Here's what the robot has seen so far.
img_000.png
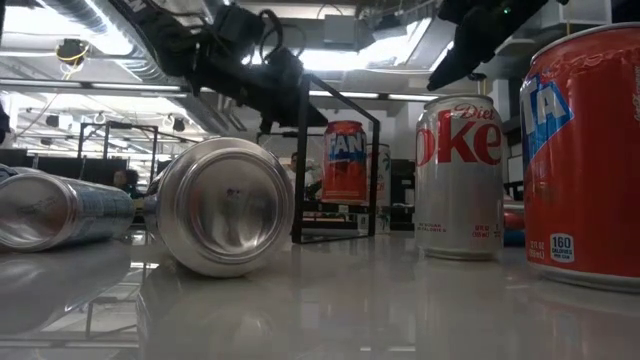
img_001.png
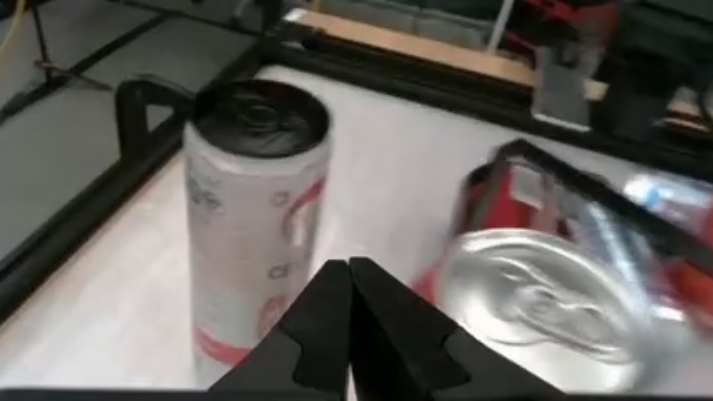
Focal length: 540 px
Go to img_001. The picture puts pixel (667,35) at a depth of 46.9 centimetres.
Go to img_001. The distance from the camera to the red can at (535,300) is 13.4 centimetres.
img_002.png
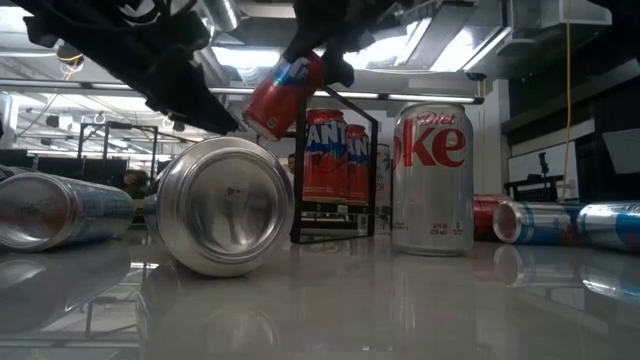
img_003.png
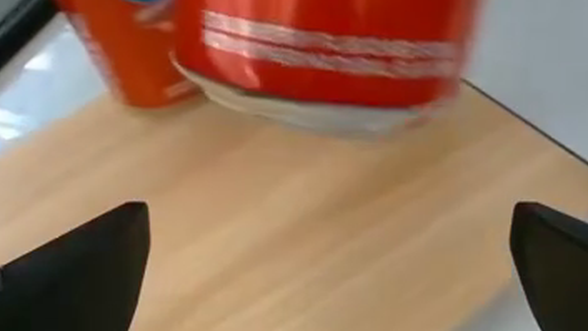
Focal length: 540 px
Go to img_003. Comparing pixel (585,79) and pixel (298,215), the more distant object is pixel (585,79).
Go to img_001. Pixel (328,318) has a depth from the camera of 7.7 centimetres.
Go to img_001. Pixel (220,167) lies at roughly 18.0 centimetres from the camera.
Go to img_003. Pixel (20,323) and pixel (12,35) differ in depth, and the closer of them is pixel (20,323).
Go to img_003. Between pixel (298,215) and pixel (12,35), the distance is 29.8 centimetres.
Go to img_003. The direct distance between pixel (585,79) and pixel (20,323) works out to 30.4 centimetres.
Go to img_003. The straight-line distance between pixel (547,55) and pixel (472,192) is 14.6 centimetres.
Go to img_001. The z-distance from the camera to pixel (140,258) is 33.0 centimetres.
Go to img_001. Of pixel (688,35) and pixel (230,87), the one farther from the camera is pixel (688,35).
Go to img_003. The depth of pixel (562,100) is 28.6 centimetres.
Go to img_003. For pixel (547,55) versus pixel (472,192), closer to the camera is pixel (472,192).
